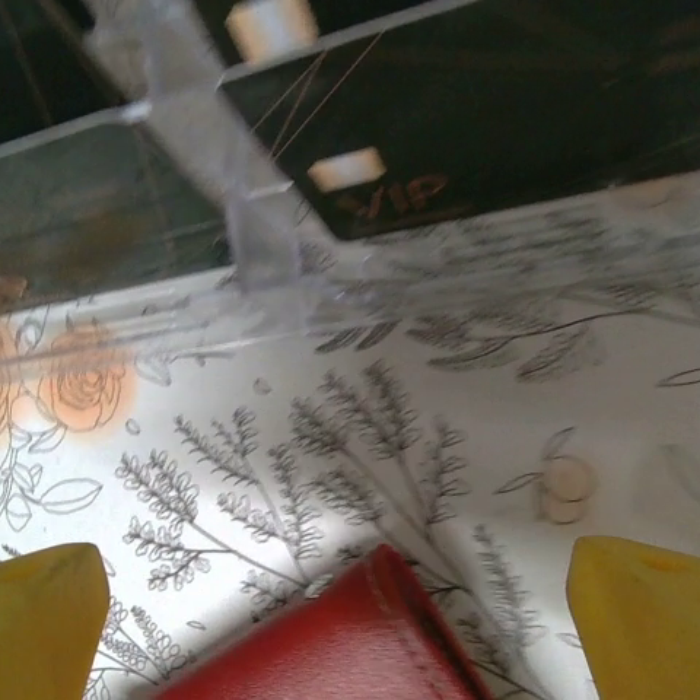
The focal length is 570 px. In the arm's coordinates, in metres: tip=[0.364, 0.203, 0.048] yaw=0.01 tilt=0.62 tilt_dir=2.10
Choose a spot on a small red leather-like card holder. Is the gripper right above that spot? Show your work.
Small red leather-like card holder: pixel (341, 642)
Where the gripper would land: (385, 525)
Offset right in the image ≈ -0.005 m
Offset up in the image ≈ -0.020 m
Image right, in the arm's axes = (cos(yaw), sin(yaw)) = (cos(0.01), sin(0.01)) = (1.000, 0.010)
Image up, in the arm's axes = (-sin(yaw), cos(yaw)) = (-0.010, 1.000)
Move = offset right · image right + offset up · image up = -0.005 · (1.000, 0.010) + (-0.020) · (-0.010, 1.000) = (-0.005, -0.020) m
Target = tip + move = (0.364, 0.203) + (-0.005, -0.020) = (0.359, 0.183) m
Length of the move = √((-0.005)² + (-0.020)²) = 0.021 m
Lined up (within 0.02 m)? 0.021 ≥ 0.02, so no
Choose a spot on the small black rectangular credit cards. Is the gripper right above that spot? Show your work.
Small black rectangular credit cards: pixel (530, 102)
Where the gripper would land: (385, 525)
Offset right in the image ≈ 0.033 m
Offset up in the image ≈ 0.071 m
Image right, in the arm's axes = (cos(yaw), sin(yaw)) = (cos(0.01), sin(0.01)) = (1.000, 0.010)
Image up, in the arm's axes = (-sin(yaw), cos(yaw)) = (-0.010, 1.000)
Move = offset right · image right + offset up · image up = 0.033 · (1.000, 0.010) + 0.071 · (-0.010, 1.000) = (0.032, 0.071) m
Target = tip + move = (0.364, 0.203) + (0.032, 0.071) = (0.396, 0.274) m
Length of the move = √(0.032² + 0.071²) = 0.078 m
Lined up (within 0.02 m)? 0.078 ≥ 0.02, so no
